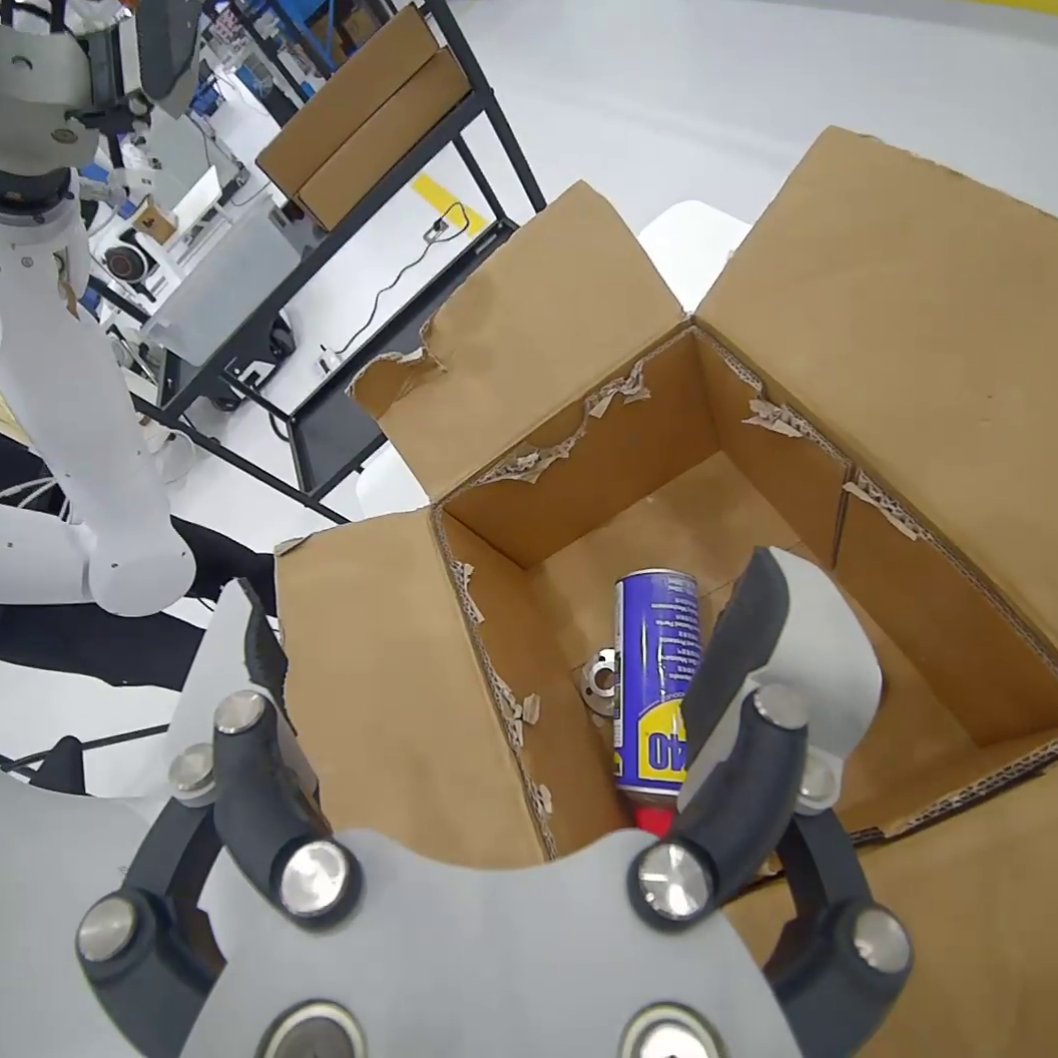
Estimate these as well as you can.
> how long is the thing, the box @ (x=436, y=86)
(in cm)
Taking its longest dimension, the box @ (x=436, y=86) measures about 29.4 cm.
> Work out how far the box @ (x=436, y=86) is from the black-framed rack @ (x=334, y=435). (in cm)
The black-framed rack @ (x=334, y=435) lies at a distance from the box @ (x=436, y=86) of about 68.4 cm.
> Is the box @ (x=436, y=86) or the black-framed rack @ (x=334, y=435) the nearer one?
Between the box @ (x=436, y=86) and the black-framed rack @ (x=334, y=435), the one more in the foreground is the box.
